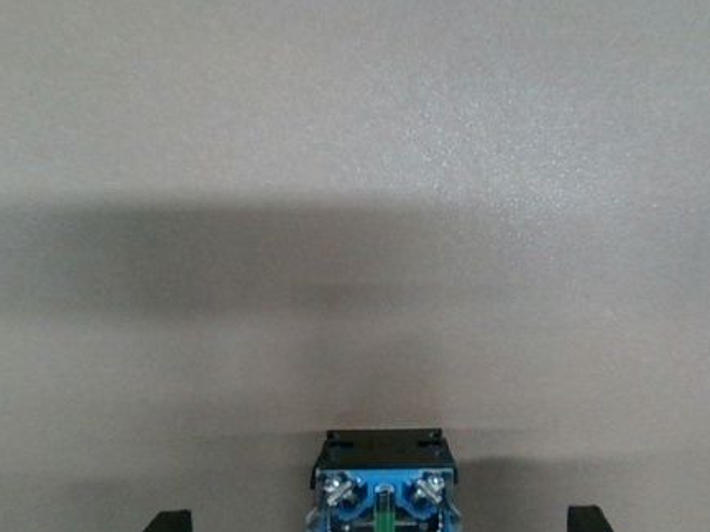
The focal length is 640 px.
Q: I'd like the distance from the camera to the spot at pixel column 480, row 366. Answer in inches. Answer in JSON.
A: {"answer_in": 6.4}
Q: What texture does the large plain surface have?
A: Fine, slightly speckled grain
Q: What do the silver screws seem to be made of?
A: Shiny metal
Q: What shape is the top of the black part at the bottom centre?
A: It is roughly rectangular, with a flat, straight front edge.
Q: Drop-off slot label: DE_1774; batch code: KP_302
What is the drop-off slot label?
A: The drop-off slot label is DE_1774.
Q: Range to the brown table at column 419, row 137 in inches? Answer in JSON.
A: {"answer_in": 6.2}
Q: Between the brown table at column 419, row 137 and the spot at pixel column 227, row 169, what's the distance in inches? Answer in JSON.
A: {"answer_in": 1.9}
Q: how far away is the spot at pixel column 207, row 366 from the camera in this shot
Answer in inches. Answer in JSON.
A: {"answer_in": 6.5}
